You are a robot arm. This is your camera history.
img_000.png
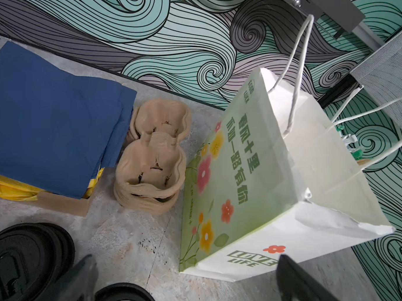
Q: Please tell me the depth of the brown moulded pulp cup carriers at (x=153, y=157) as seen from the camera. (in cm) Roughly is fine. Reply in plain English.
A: Looks like 35 centimeters.
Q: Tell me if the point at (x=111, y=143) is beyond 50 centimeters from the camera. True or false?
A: false
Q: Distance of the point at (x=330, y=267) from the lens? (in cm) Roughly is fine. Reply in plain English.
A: Roughly 53 centimeters.
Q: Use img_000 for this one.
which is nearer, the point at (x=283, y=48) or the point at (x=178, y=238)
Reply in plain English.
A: the point at (x=178, y=238)
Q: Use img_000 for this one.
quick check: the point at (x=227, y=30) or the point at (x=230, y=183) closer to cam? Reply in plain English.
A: It looks like the point at (x=230, y=183) is nearer.
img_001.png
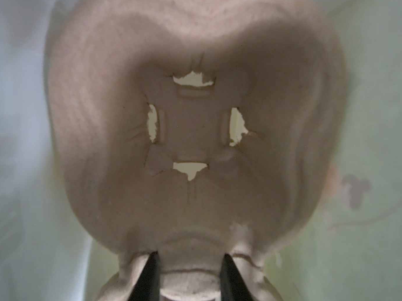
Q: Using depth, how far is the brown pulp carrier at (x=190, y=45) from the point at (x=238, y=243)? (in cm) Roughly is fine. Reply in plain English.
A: Close to 8 centimeters.
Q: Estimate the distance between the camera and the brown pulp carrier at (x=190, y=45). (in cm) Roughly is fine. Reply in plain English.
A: Approximately 7 centimeters.
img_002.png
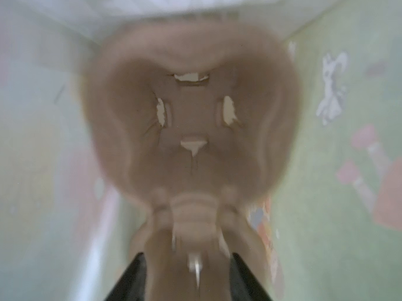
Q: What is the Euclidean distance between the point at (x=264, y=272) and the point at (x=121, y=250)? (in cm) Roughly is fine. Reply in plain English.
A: They're about 10 centimeters apart.
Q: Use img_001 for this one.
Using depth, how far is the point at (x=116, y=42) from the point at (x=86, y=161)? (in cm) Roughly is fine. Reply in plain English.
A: Roughly 5 centimeters in a straight line.
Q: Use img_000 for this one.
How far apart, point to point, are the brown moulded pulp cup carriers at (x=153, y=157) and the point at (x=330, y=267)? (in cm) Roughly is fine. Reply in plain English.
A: Just about 53 centimeters.
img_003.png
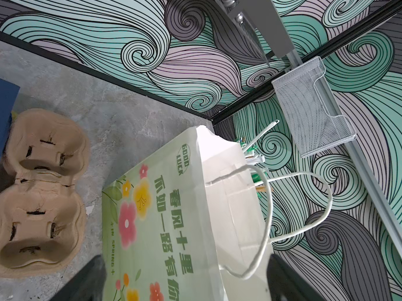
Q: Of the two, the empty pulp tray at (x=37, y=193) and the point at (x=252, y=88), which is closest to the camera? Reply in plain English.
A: Should be the empty pulp tray at (x=37, y=193).
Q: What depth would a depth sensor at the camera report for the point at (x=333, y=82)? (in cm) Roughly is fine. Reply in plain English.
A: It's roughly 70 centimeters from the lens.
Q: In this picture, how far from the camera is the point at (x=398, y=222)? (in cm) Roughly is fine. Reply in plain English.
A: Roughly 57 centimeters from the viewpoint.
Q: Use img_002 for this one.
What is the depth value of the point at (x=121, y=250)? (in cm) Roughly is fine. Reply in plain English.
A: 14 centimeters.
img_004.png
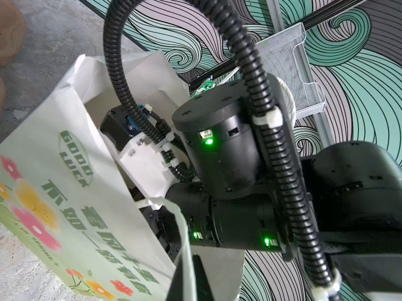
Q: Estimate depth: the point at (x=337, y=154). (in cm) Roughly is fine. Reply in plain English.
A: Its depth is about 16 centimeters.
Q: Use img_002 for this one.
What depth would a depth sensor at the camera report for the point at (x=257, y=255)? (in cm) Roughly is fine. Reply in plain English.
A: It's 10 centimeters away.
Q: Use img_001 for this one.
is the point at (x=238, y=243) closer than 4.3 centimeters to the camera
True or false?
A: false
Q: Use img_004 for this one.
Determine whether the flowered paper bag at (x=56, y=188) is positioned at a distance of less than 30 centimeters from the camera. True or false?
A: true
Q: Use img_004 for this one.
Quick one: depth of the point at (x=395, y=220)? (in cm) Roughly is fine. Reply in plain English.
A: 11 centimeters from the camera.
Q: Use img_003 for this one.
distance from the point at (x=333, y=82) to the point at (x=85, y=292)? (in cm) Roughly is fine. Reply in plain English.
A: I get 84 centimeters.
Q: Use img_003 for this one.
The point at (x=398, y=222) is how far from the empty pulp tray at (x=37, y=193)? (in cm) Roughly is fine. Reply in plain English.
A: Roughly 83 centimeters in a straight line.
